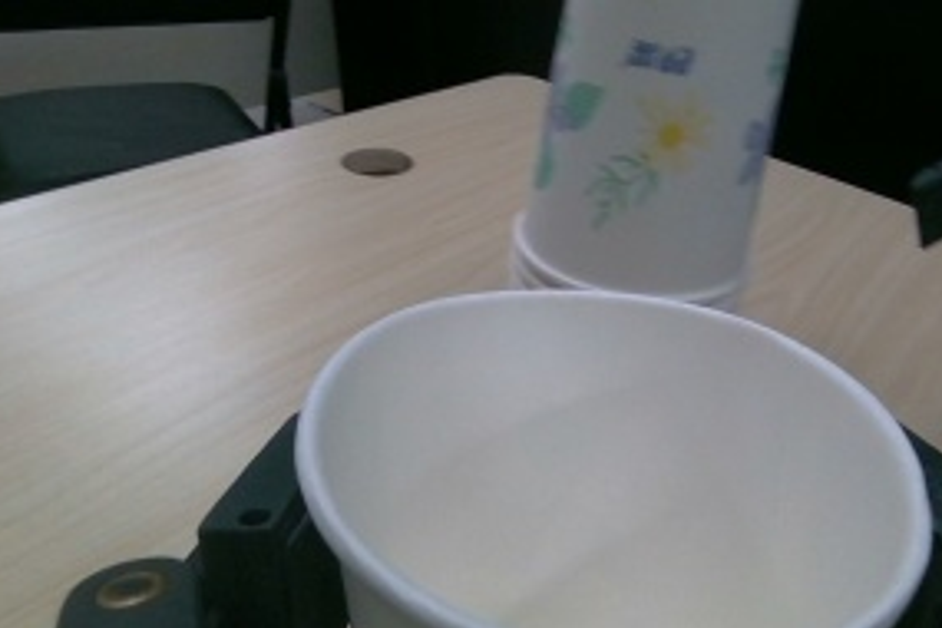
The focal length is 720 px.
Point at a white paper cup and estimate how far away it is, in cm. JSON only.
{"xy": [616, 490], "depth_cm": 10.2}
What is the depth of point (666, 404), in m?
0.096
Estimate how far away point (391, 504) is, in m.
0.089
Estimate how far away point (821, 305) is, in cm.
39.8
